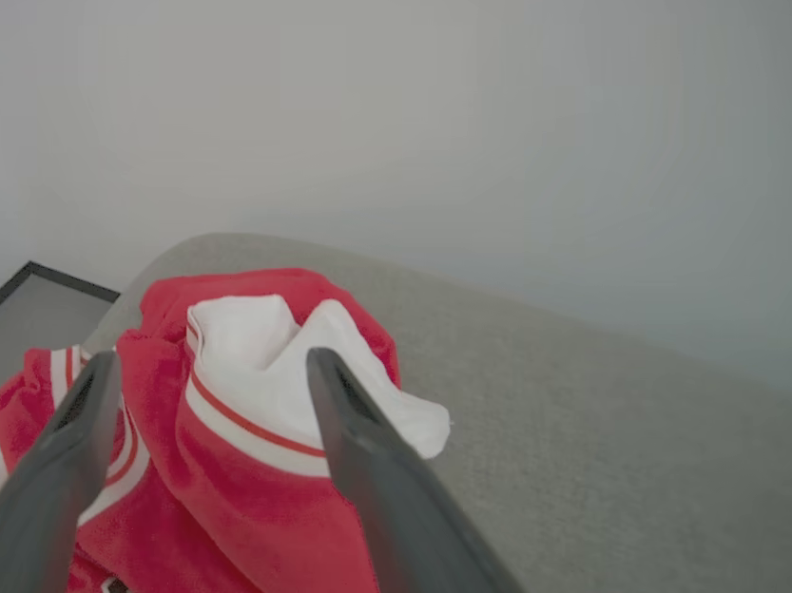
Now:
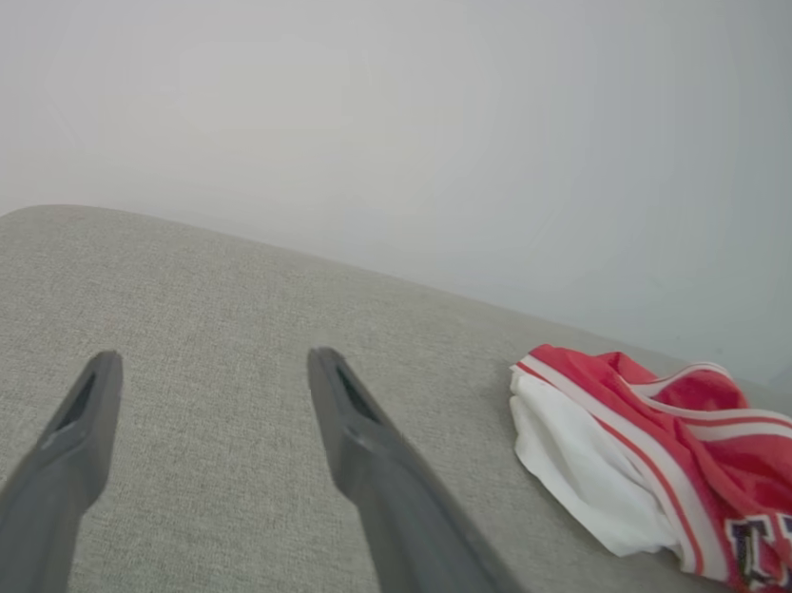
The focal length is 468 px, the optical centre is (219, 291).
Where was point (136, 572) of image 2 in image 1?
out of view
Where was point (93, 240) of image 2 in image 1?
hidden
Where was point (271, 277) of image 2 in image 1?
[514, 407]
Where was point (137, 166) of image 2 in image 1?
[317, 182]
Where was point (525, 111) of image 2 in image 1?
out of view
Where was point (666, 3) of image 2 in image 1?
out of view
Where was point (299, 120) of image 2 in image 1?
[557, 145]
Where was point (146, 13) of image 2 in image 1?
out of view
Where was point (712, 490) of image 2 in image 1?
out of view
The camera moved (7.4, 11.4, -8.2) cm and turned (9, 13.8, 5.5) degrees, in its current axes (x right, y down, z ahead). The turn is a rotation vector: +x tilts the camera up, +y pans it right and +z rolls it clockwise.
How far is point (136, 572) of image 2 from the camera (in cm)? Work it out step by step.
Match in image 1: out of view, so can't triangulate
Estimated depth ≈ 18.9 cm
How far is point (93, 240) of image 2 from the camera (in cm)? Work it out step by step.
Match in image 1: hidden, so can't triangulate
Estimated depth ≈ 40.1 cm
